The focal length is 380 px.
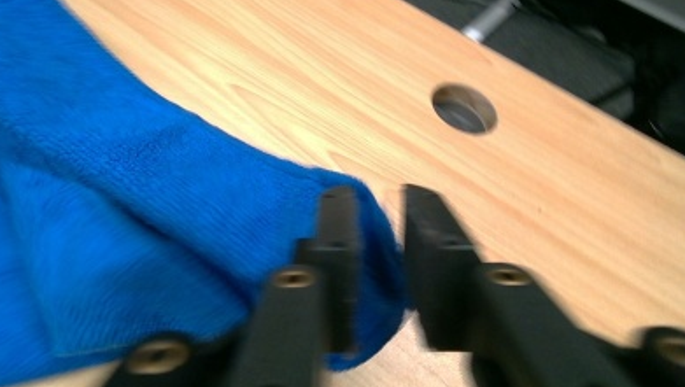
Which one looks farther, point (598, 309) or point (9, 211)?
point (598, 309)

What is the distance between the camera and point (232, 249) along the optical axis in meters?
0.134

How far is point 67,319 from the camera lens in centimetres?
11.9

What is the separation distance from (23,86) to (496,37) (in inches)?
68.65

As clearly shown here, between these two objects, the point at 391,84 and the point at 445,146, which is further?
the point at 391,84

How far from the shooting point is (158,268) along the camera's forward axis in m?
0.136

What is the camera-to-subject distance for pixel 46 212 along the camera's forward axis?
0.140 m

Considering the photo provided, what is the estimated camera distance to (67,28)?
0.644 feet

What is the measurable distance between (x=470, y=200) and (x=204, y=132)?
0.500 ft

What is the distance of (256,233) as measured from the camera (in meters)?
0.142

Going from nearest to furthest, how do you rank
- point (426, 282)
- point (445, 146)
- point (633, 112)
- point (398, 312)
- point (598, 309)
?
point (426, 282)
point (398, 312)
point (598, 309)
point (445, 146)
point (633, 112)

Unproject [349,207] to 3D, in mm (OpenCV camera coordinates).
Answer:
(2, 3, 91)

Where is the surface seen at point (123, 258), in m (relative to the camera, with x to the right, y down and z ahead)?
(-0.076, 0.023, 0.133)

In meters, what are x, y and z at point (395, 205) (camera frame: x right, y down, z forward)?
(0.029, 0.007, 0.212)

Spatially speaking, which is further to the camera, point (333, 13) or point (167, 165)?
point (333, 13)

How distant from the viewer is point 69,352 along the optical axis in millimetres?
120

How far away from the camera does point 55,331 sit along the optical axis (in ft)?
0.394

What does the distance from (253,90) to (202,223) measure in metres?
0.124

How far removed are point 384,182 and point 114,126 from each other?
0.138m

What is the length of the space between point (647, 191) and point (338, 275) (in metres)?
0.284

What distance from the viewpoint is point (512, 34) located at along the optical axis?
163.3 centimetres

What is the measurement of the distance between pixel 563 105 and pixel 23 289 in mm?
345

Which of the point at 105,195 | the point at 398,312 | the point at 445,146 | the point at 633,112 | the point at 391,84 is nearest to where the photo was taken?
the point at 398,312
